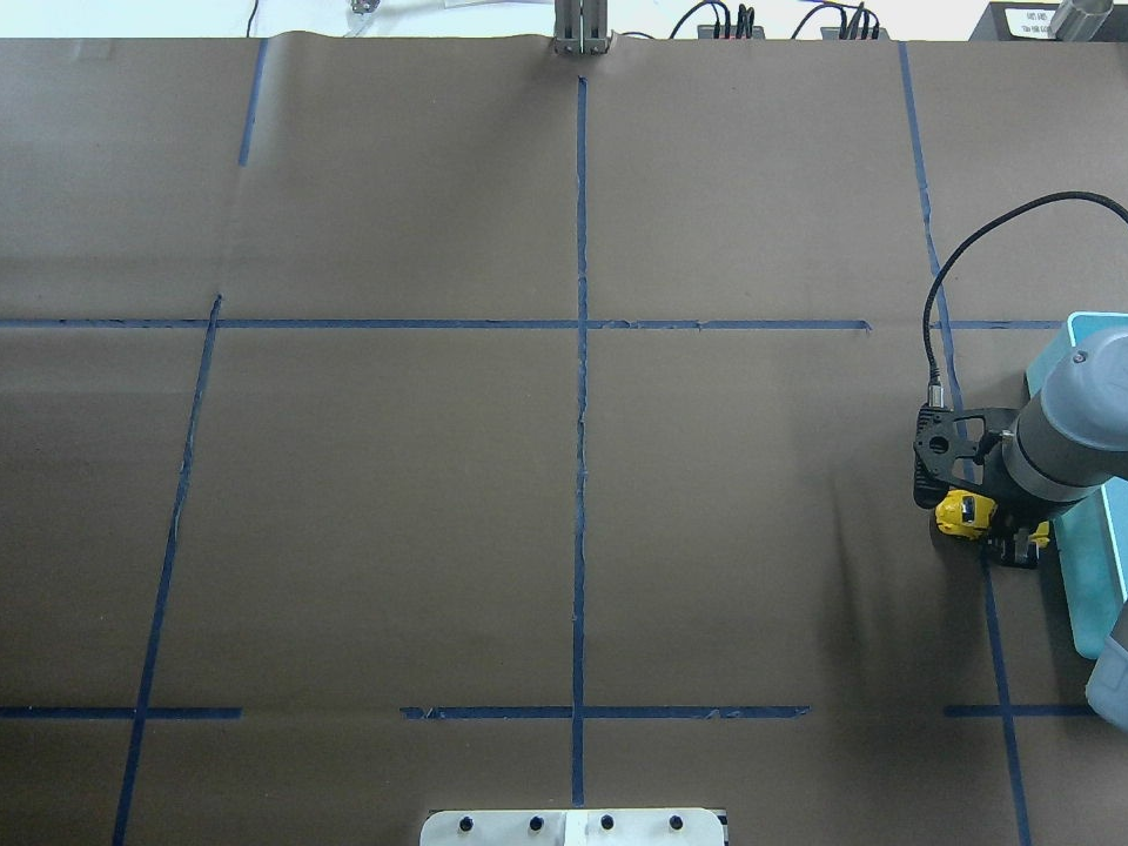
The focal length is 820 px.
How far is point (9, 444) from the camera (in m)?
0.845
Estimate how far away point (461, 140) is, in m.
0.983
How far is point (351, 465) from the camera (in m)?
0.839
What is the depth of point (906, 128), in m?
0.992
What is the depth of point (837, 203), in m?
0.959
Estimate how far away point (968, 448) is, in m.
0.644
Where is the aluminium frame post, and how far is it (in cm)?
(579, 26), 99.0 cm
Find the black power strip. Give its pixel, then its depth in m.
(867, 26), 1.128 m
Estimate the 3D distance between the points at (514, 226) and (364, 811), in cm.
61.8
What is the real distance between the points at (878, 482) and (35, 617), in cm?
83.3
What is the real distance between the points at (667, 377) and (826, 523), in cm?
22.2
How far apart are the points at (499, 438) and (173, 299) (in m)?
0.397
